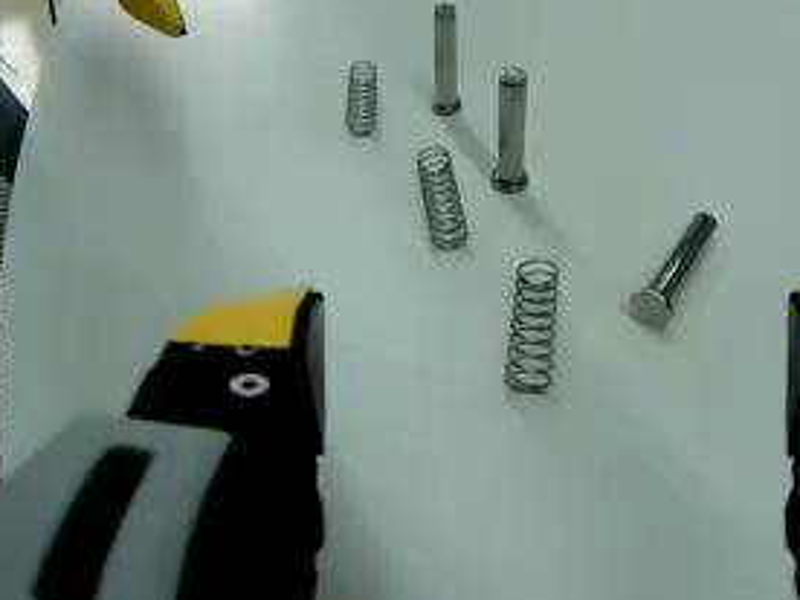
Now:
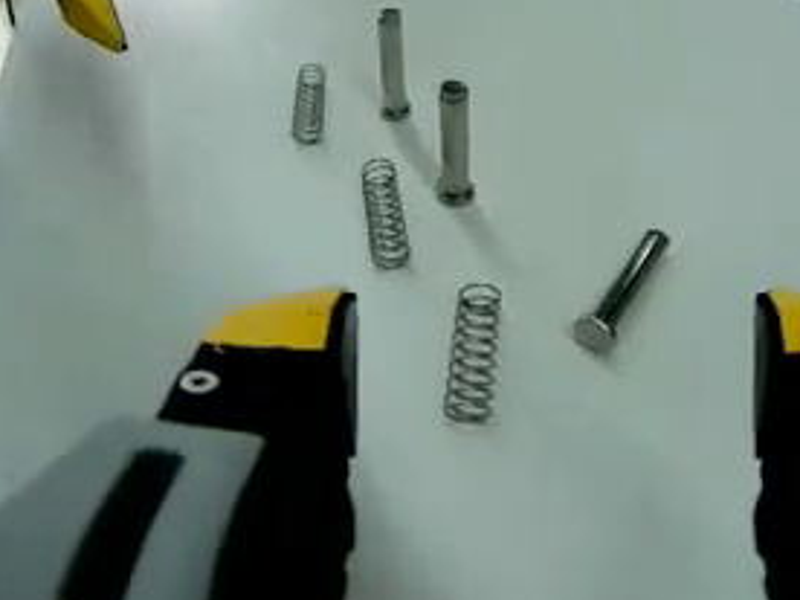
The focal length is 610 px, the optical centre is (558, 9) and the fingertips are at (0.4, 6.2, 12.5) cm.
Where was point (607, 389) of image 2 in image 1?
[659, 362]
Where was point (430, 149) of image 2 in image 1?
[485, 139]
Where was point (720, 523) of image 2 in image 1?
[750, 516]
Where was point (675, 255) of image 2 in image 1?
[720, 237]
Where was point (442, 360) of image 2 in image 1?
[502, 333]
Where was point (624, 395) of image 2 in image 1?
[674, 369]
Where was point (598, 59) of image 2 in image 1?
[639, 62]
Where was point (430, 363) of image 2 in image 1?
[490, 336]
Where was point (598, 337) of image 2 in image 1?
[654, 310]
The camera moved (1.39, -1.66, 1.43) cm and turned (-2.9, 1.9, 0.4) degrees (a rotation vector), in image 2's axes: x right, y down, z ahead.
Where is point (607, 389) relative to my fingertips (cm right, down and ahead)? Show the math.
Match in image 1: (659, 362)
Lens distortion: too large to triangulate
Estimated depth ≈ 18.0 cm
Right of the camera ≈ 1.7 cm
Down from the camera ≈ 13.1 cm
From the fingertips = (right, down, depth) − fingertips = (1.7, 13.1, 18.0) − (0.4, 6.2, 12.5) = (1.3, 6.9, 5.5) cm
Between the fingers? no
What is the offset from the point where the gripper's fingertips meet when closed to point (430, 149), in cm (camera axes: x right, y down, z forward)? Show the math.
Match in image 1: (485, 139)
Lens distortion: small
Without the rotation = (485, 139) rotated by (2.9, -1.9, -0.4) degrees = (466, 108)
Parallax in y = 108 − 149 = -41 px
Pixels from centre = 108 − 9 = 99 px
Depth = (focal length × move down − pixels from centre × move ahead) / parallax = (610 × (-1.66) − 99 × 1.43) / (-41) = (-1012.6 − 141.57) / (-41) = -1154.17 / (-41) = 28.2 cm
Right of the camera ≈ -6.1 cm
Down from the camera ≈ 6.7 cm
From the fingertips = (right, down, depth) − fingertips = (-6.1, 6.7, 28.2) − (0.4, 6.2, 12.5) = (-6.5, 0.5, 15.7) cm
Between the fingers? no
